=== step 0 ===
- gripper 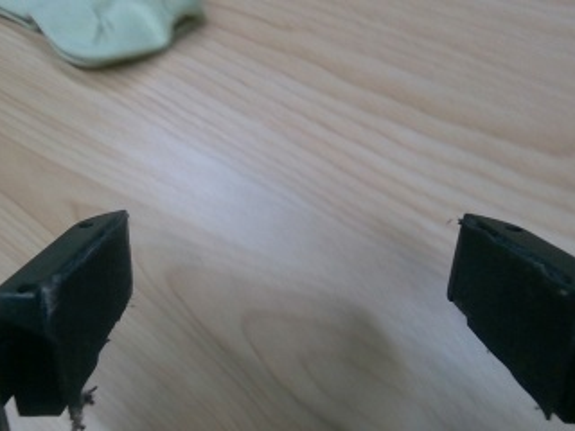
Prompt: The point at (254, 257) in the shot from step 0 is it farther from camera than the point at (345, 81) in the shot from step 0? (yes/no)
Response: No.

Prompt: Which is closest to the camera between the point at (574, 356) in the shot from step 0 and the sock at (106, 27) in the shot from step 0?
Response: The point at (574, 356) in the shot from step 0.

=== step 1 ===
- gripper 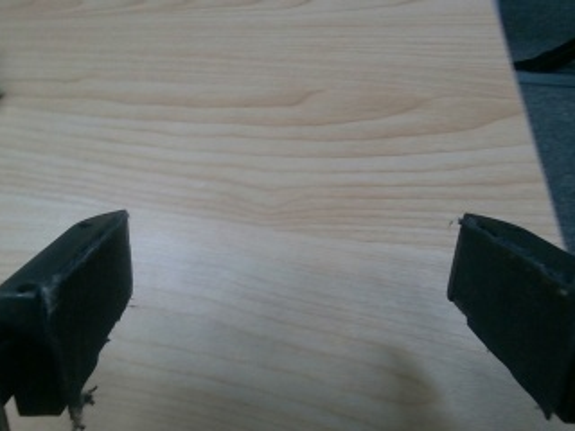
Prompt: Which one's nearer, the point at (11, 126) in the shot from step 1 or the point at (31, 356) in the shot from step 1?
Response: The point at (31, 356) in the shot from step 1.

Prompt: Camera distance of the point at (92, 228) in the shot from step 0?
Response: 80 millimetres.

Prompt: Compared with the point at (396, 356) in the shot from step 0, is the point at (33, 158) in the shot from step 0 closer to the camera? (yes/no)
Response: No.

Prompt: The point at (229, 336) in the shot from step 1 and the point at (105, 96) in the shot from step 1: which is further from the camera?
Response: The point at (105, 96) in the shot from step 1.

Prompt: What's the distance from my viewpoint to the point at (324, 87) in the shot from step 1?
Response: 199 millimetres.

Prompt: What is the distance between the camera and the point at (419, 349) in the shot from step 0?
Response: 123 millimetres.

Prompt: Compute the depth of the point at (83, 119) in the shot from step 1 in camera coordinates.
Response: 189 millimetres.

